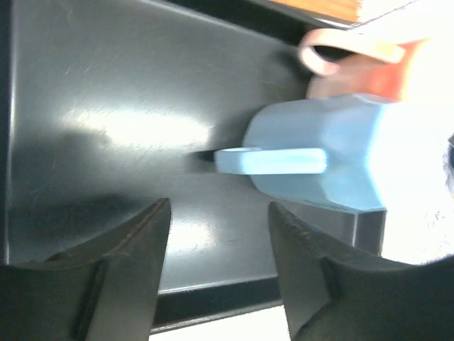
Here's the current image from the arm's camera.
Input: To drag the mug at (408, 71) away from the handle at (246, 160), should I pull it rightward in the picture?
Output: Yes
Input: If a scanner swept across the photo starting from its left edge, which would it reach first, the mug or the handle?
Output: The handle
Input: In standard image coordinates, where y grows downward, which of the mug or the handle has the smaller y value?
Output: The mug
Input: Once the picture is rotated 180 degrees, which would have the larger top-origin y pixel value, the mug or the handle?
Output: The mug
